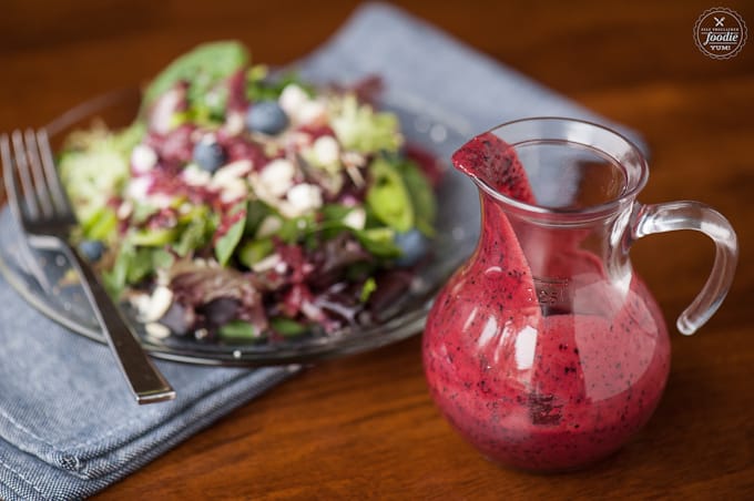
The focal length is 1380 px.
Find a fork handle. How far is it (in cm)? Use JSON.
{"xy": [121, 338], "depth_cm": 52.7}
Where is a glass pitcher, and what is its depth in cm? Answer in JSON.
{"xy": [559, 297], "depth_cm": 46.7}
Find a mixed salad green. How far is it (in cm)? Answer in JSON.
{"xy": [248, 202], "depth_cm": 56.8}
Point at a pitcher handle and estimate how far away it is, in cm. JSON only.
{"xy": [711, 229], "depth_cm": 46.1}
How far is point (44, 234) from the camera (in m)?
0.600
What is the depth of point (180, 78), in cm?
68.4
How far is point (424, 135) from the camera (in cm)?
67.2
